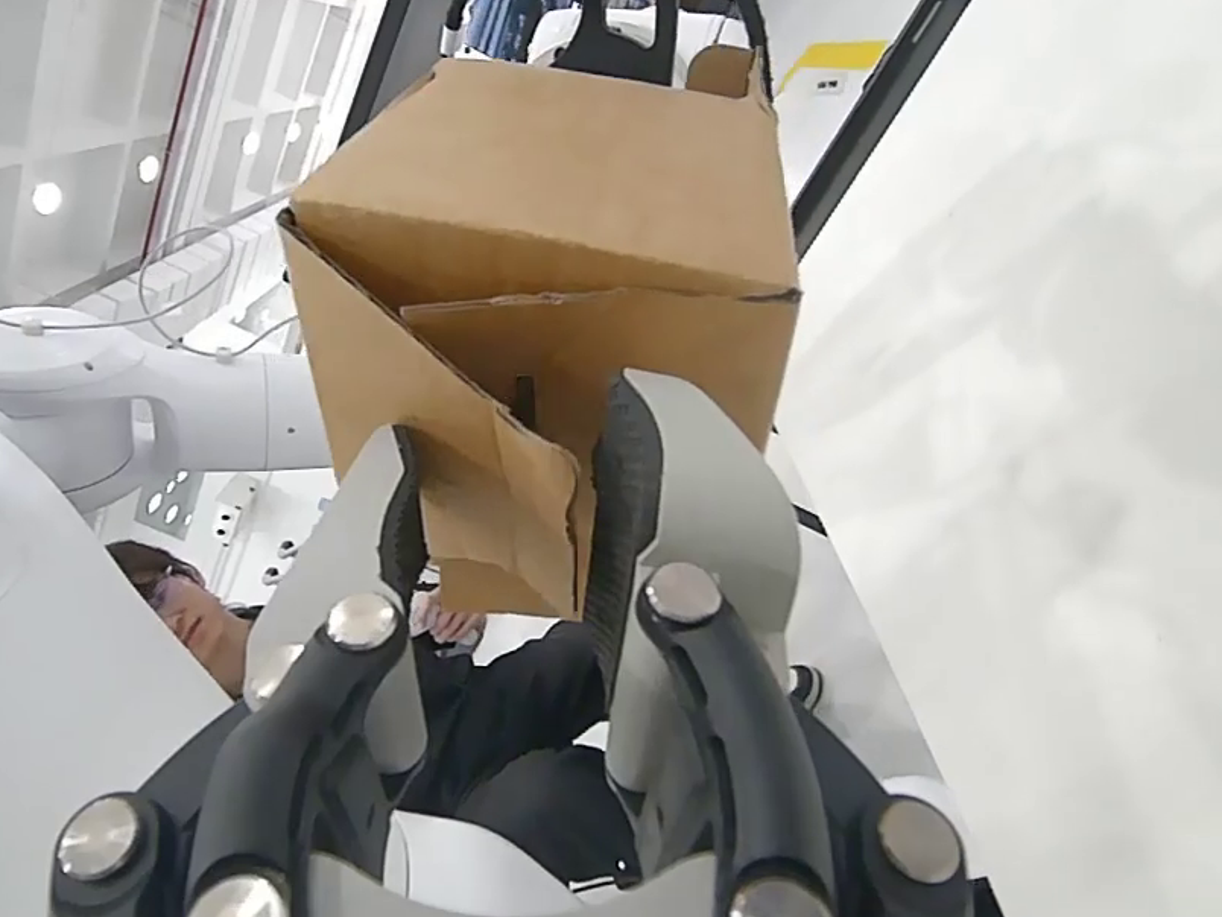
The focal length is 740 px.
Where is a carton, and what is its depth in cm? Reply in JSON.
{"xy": [522, 233], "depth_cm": 11.9}
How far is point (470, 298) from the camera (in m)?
0.13
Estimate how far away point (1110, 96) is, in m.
0.36
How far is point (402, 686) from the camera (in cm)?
8.2
